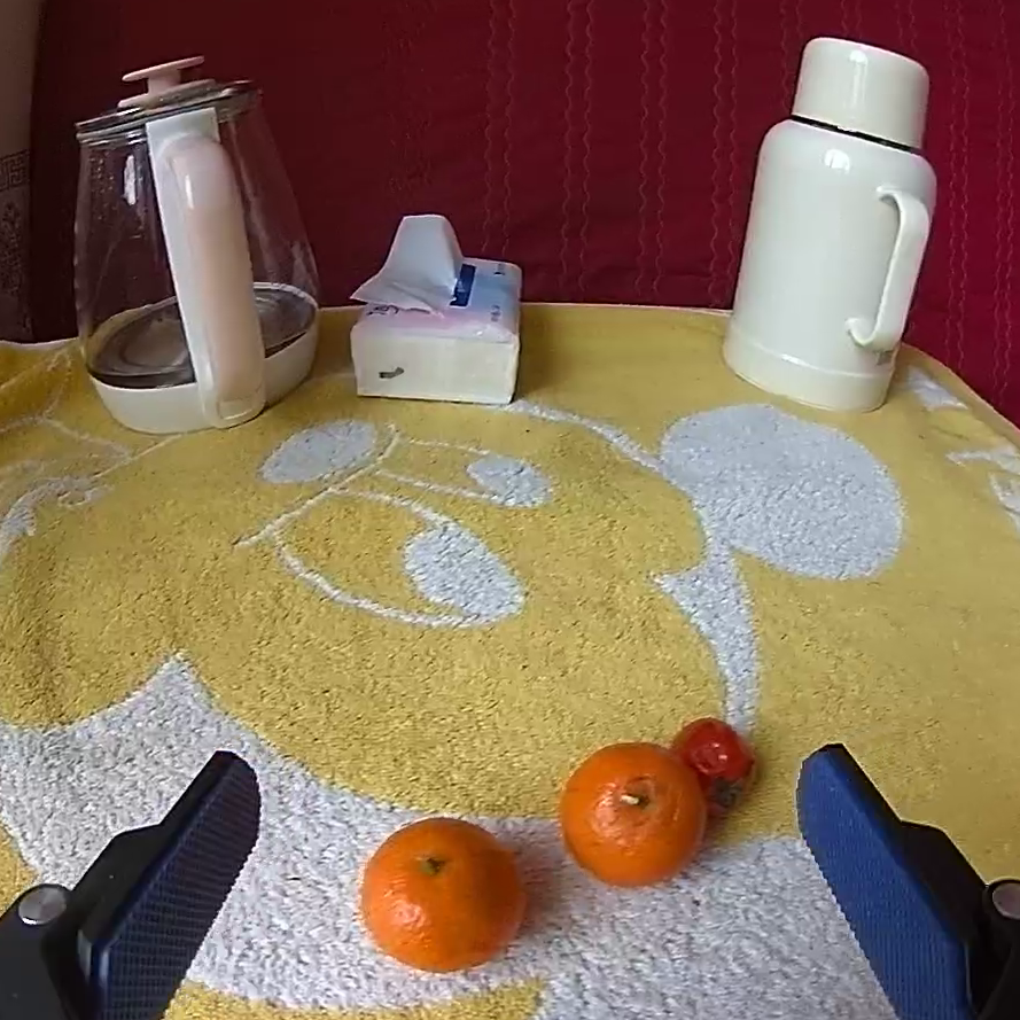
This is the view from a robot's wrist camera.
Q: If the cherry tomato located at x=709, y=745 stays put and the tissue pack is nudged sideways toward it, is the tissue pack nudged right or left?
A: right
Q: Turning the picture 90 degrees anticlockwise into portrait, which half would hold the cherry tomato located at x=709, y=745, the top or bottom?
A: top
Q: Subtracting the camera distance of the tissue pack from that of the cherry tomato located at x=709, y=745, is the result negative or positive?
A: negative
